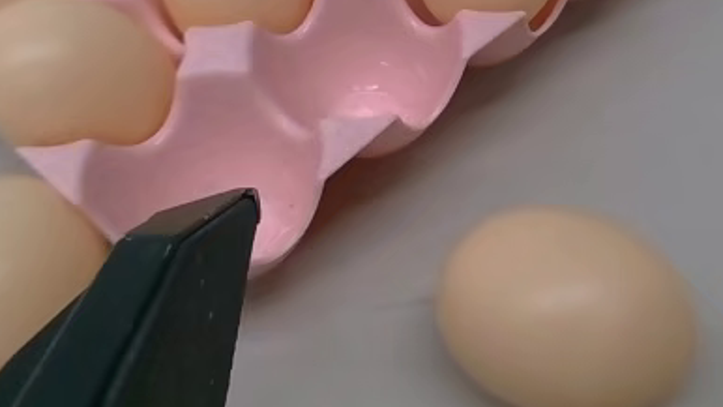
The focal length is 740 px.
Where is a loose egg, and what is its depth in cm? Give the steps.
Location: (568, 312)
Endpoints: (449, 254), (684, 379)
Size in the image = √((684 − 449)² + (379 − 254)²) = 266 px
True size ≈ 4.8 cm
Distance = focal length × true size / size in the image = 740 × 4.8 / 266 = 13.4 cm
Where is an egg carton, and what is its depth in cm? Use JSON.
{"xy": [338, 89], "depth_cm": 18.5}
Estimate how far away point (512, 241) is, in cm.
13.3
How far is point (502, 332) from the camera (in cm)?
12.7
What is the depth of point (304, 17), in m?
0.19
